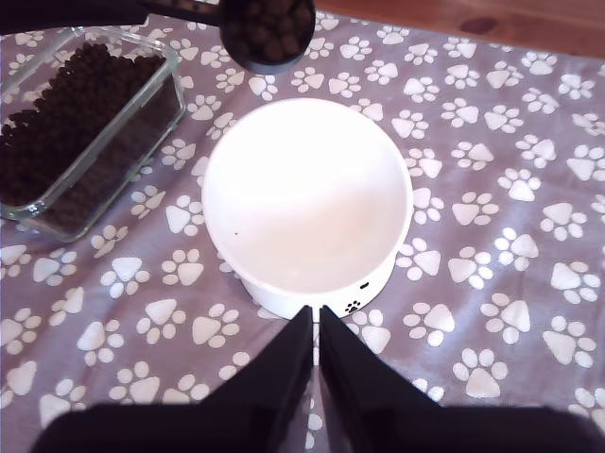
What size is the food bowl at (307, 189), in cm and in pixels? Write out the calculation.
True size ≈ 14.9 cm
Opposite edges: (246, 115), (377, 293)
Size in pixels = √((377 − 246)² + (293 − 115)²) = 221 px
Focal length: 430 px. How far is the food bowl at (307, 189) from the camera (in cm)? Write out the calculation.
Depth = focal length × true size ÷ size in pixels = 430 × 14.9 ÷ 221 = 29.0 cm
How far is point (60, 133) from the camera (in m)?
0.365
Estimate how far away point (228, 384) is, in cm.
8.5
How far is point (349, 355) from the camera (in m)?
0.097
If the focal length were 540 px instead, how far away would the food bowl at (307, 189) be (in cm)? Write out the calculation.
Depth = focal length × true size ÷ size in pixels = 540 × 14.9 ÷ 221 = 36.4 cm
